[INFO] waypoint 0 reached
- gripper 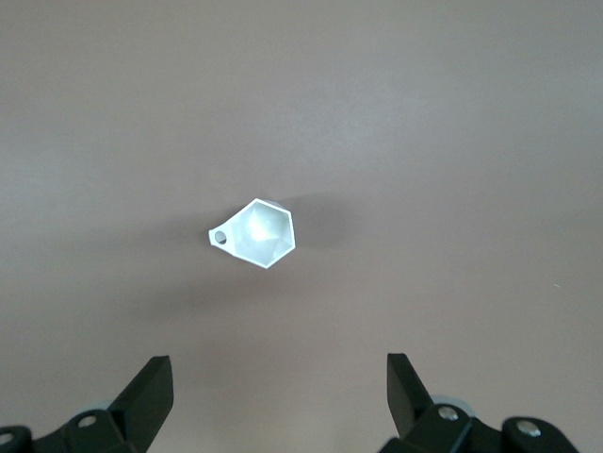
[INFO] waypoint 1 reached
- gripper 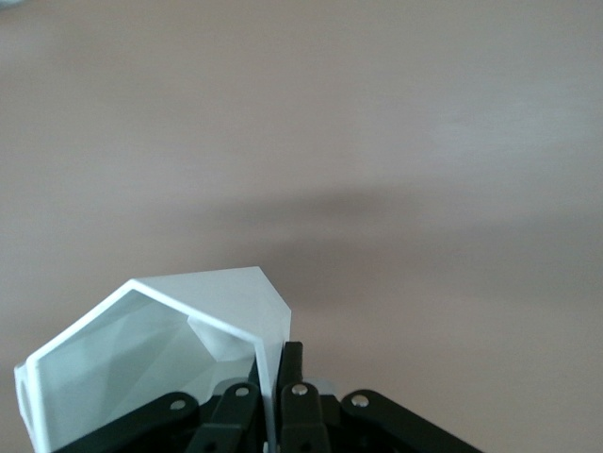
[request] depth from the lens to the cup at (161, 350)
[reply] Depth: 181 millimetres.
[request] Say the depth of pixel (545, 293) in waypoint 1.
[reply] Roughly 326 millimetres from the viewpoint.
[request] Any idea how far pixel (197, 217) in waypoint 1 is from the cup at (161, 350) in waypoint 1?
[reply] It's about 256 millimetres.
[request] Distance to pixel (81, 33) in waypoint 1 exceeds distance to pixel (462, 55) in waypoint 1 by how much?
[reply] About 115 millimetres further away.
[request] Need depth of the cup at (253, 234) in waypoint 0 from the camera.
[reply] Looks like 525 millimetres.
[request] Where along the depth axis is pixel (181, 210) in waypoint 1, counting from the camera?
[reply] I'd estimate 427 millimetres.
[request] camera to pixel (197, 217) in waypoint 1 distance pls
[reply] It's 422 millimetres away.
